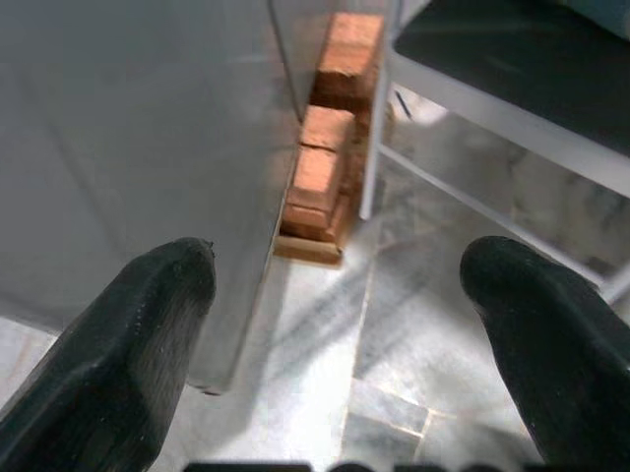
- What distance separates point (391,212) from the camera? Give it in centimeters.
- It's 82.2cm away.
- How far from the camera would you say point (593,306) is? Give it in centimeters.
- Close to 6.5cm.
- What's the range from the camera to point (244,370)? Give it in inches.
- Close to 28.6in.
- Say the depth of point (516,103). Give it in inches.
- It's roughly 16.2in from the lens.
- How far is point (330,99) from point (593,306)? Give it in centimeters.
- approx 84.5cm
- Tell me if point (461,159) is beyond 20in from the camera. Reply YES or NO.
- YES
